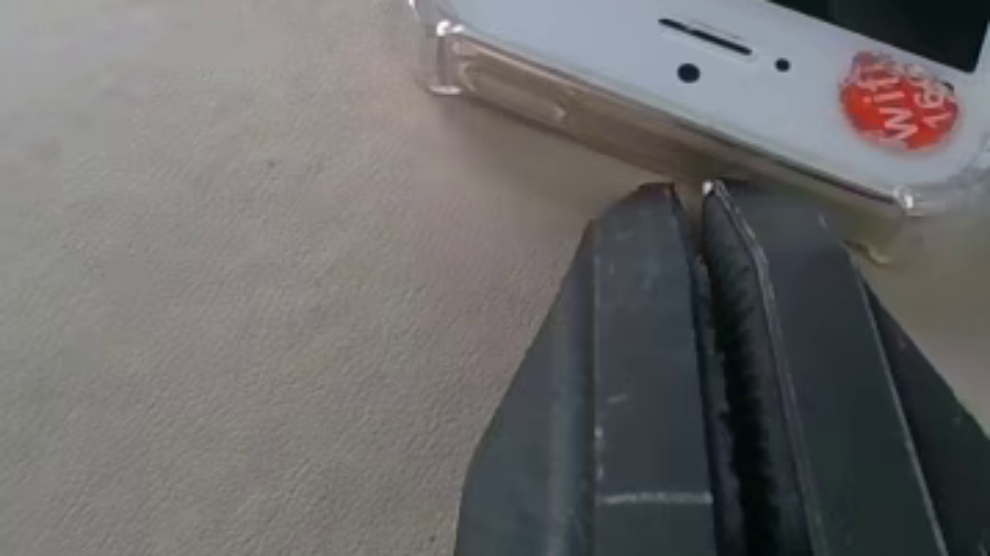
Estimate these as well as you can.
[request] If air were blown at the case located at 897,219 from the photo's middle outward, which way would the case located at 897,219 be pushed, left or right?
[reply] right
[request] Swinging the camera left or right: which one points it more at the case located at 897,219?
[reply] right
